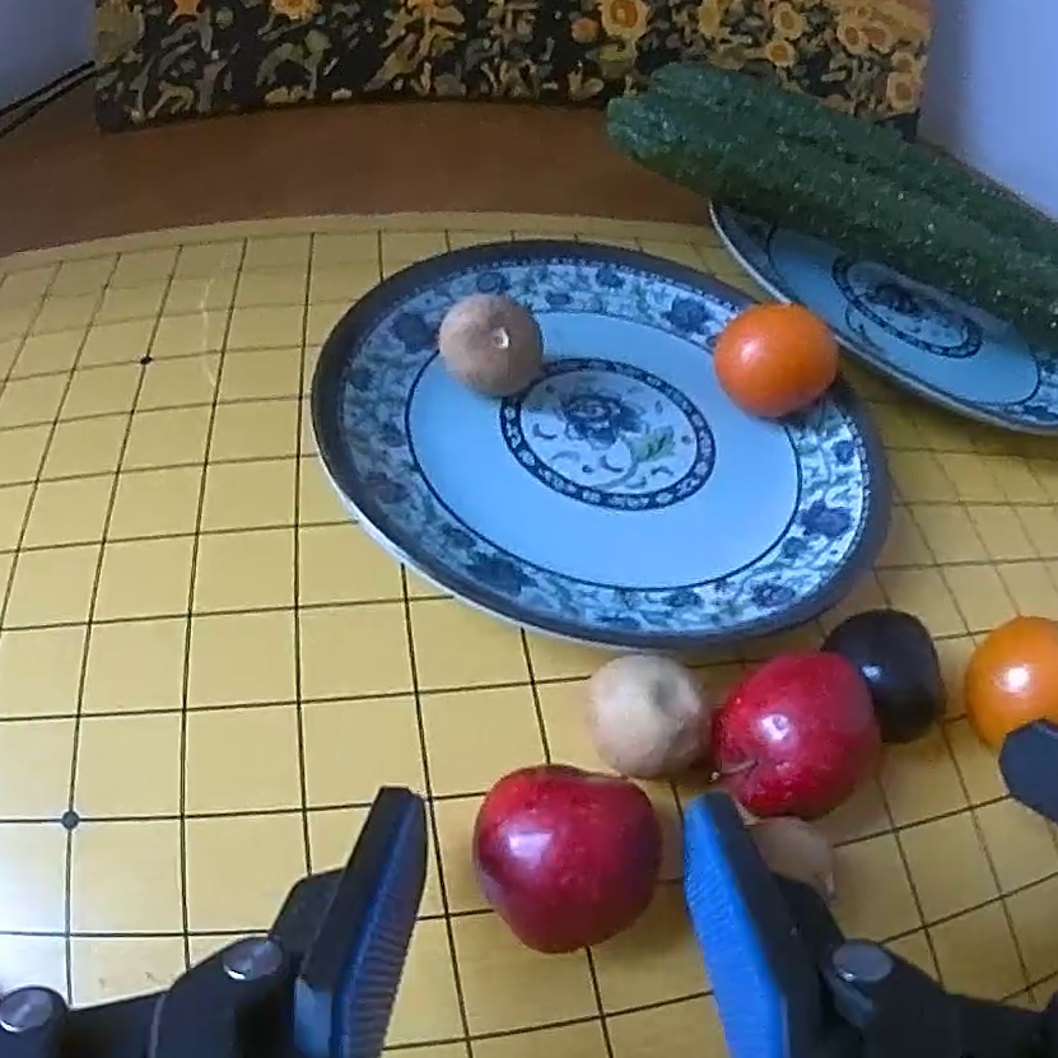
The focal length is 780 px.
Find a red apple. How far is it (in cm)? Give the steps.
Location: (564, 842)
Edge pixels: (475, 859), (661, 859)
Apparent size = 661 - 475 = 186 px
True size ≈ 2.9 cm
Distance = focal length · true size / apparent size = 780 · 2.9 / 186 = 12.2 cm
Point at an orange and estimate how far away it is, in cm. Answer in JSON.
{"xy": [775, 353], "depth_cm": 18.8}
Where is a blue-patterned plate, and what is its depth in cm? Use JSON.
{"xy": [606, 503], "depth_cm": 18.2}
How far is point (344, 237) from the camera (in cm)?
24.1
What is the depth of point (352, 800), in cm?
13.7
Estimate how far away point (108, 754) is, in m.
0.133
